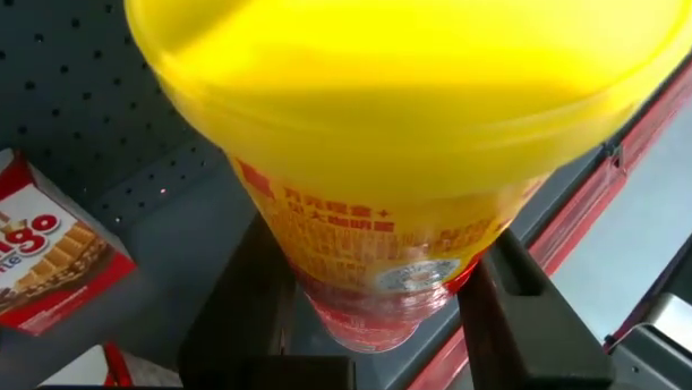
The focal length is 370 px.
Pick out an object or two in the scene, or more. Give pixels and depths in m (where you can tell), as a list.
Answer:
- wafer pack (48, 259): 0.285 m
- lid (410, 106)

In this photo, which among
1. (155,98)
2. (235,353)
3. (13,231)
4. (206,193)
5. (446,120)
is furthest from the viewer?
(206,193)

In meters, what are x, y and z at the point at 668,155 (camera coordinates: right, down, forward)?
(1.245, -0.150, 1.475)

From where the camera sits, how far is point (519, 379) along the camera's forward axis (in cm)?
6.4

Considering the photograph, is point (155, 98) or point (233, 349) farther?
point (155, 98)

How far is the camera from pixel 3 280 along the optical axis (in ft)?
0.887

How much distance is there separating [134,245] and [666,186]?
1.757 m

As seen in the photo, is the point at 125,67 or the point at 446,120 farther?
the point at 125,67

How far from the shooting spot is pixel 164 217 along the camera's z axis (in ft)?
1.276

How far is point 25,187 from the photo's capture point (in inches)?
9.75

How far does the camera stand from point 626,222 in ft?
4.387

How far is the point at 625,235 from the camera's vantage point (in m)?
1.314

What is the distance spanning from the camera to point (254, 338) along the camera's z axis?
65mm

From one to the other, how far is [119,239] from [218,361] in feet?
1.197

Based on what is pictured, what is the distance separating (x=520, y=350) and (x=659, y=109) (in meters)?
0.573

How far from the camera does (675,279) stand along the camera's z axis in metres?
0.437

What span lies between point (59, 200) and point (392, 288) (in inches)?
11.93

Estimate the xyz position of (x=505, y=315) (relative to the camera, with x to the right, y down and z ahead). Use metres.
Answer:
(0.030, 0.023, 0.072)
